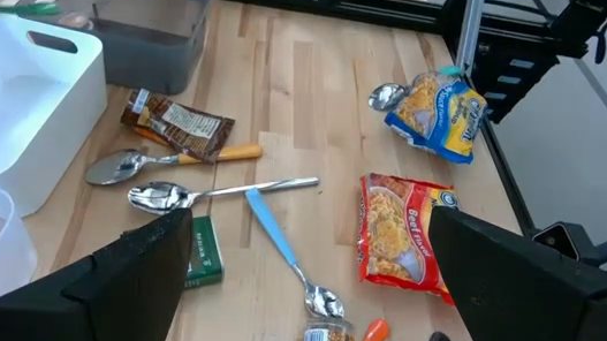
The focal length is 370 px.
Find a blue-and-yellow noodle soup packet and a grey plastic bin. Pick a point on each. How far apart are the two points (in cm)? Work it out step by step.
Blue-and-yellow noodle soup packet: at (435, 116), depth: about 47.3 cm
Grey plastic bin: at (152, 44), depth: about 43.2 cm
Difference in the image plane: about 35.5 cm
Depth difference = 47.3 - 43.2 = 4.1 cm
Total distance = sqrt(difference in the image plane^2 + depth difference^2) = sqrt(35.5^2 + 4.1^2) = 35.7 cm
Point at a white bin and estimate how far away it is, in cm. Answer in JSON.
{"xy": [4, 118], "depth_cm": 41.2}
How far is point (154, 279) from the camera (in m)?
0.081
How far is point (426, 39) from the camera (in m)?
0.656
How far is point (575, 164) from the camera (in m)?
1.772
